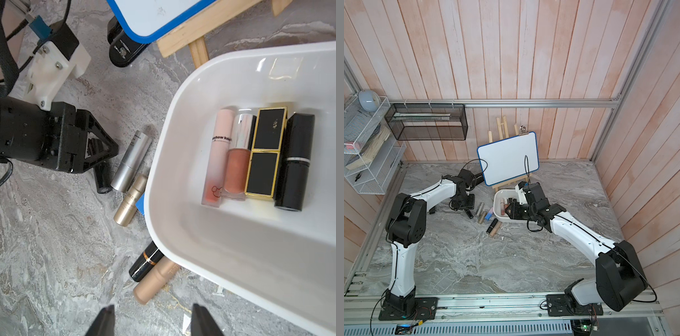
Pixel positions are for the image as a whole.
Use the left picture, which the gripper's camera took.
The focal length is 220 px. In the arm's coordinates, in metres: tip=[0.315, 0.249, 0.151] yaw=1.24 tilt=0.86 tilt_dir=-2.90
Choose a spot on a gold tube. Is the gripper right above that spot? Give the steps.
Gold tube: pixel (130, 201)
Where the gripper would land: (166, 321)
Offset right in the picture: about -0.117 m
Offset up in the picture: about 0.081 m
Picture right, in the arm's axes = (cos(yaw), sin(yaw)) = (cos(1.24), sin(1.24)) = (0.325, 0.946)
Picture up, in the arm's axes = (-sin(yaw), cos(yaw)) = (-0.946, 0.325)
Move = offset right * picture right + offset up * picture up = -0.117 * (0.325, 0.946) + 0.081 * (-0.946, 0.325) = (-0.115, -0.084) m
Target = tip + move = (0.315, 0.249) + (-0.115, -0.084) = (0.200, 0.165) m
Distance to move = sqrt((-0.115)^2 + (-0.084)^2) = 0.142 m
Lined up (within 0.02 m)? 0.142 >= 0.02, so no
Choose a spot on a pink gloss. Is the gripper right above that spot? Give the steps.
Pink gloss: pixel (217, 156)
Where the gripper would land: (166, 321)
Offset right in the picture: about -0.008 m (measured parallel to the ground, though from here the point appears right of the landing spot)
Offset up in the picture: about 0.112 m
Picture right, in the arm's axes = (cos(yaw), sin(yaw)) = (cos(1.24), sin(1.24)) = (0.325, 0.946)
Picture up, in the arm's axes = (-sin(yaw), cos(yaw)) = (-0.946, 0.325)
Move = offset right * picture right + offset up * picture up = -0.008 * (0.325, 0.946) + 0.112 * (-0.946, 0.325) = (-0.109, 0.029) m
Target = tip + move = (0.315, 0.249) + (-0.109, 0.029) = (0.206, 0.278) m
Distance to move = sqrt((-0.109)^2 + 0.029^2) = 0.113 m
Lined up (within 0.02 m)? 0.113 >= 0.02, so no
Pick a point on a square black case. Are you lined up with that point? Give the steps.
Square black case: pixel (265, 144)
Where the gripper would land: (166, 321)
Offset right in the picture: about 0.036 m
Offset up in the picture: about 0.111 m
Picture right, in the arm's axes = (cos(yaw), sin(yaw)) = (cos(1.24), sin(1.24)) = (0.325, 0.946)
Picture up, in the arm's axes = (-sin(yaw), cos(yaw)) = (-0.946, 0.325)
Move = offset right * picture right + offset up * picture up = 0.036 * (0.325, 0.946) + 0.111 * (-0.946, 0.325) = (-0.093, 0.070) m
Target = tip + move = (0.315, 0.249) + (-0.093, 0.070) = (0.222, 0.319) m
Distance to move = sqrt((-0.093)^2 + 0.070^2) = 0.116 m
Lined up (within 0.02 m)? 0.116 >= 0.02, so no
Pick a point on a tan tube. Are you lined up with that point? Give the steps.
Tan tube: pixel (155, 279)
Where the gripper would land: (166, 321)
Offset right in the picture: about -0.083 m
Offset up in the picture: about -0.001 m
Picture right, in the arm's axes = (cos(yaw), sin(yaw)) = (cos(1.24), sin(1.24)) = (0.325, 0.946)
Picture up, in the arm's axes = (-sin(yaw), cos(yaw)) = (-0.946, 0.325)
Move = offset right * picture right + offset up * picture up = -0.083 * (0.325, 0.946) + (-0.001) * (-0.946, 0.325) = (-0.026, -0.079) m
Target = tip + move = (0.315, 0.249) + (-0.026, -0.079) = (0.289, 0.170) m
Distance to move = sqrt((-0.026)^2 + (-0.079)^2) = 0.083 m
Lined up (within 0.02 m)? 0.083 >= 0.02, so no
